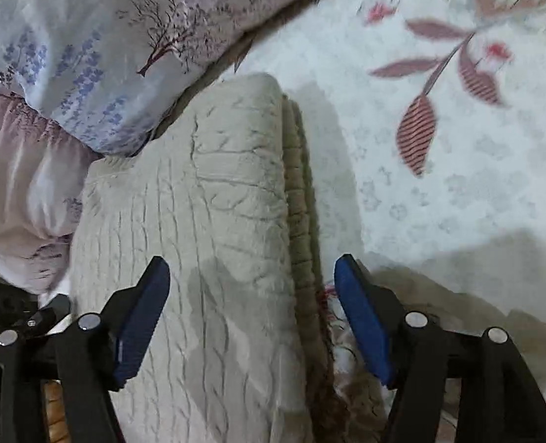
Q1. Which one is deeper in the image, the point at (358, 41) or the point at (47, 270)?
A1. point at (47, 270)

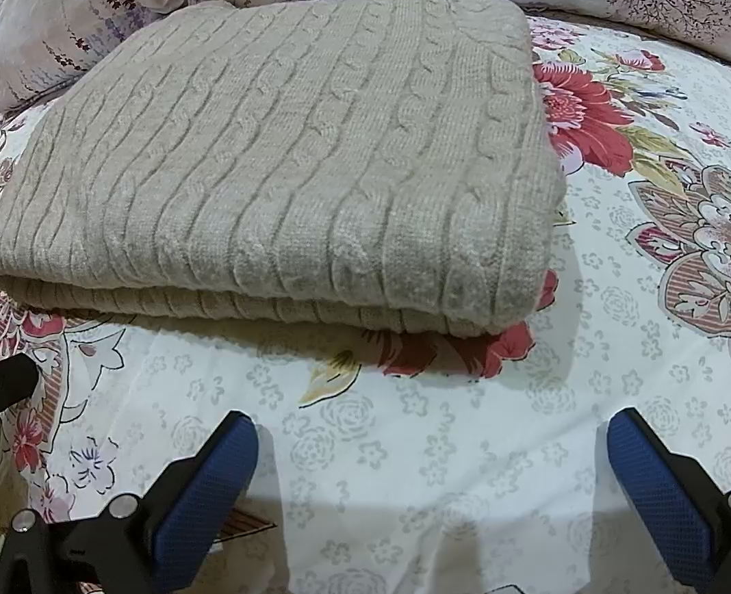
Q2. Which one is deeper in the image, the point at (437, 306) or the point at (659, 68)?
A2. point at (659, 68)

